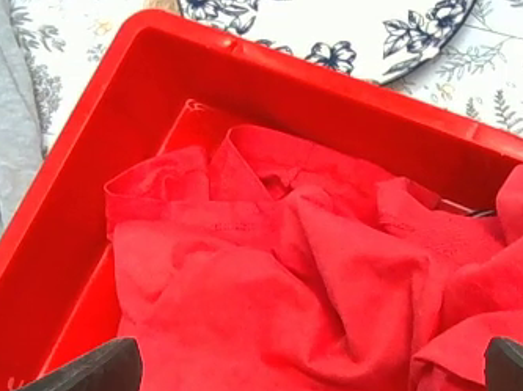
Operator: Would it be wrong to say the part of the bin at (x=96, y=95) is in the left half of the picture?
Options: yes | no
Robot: no
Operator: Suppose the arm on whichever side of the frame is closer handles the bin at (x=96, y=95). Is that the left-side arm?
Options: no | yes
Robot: yes
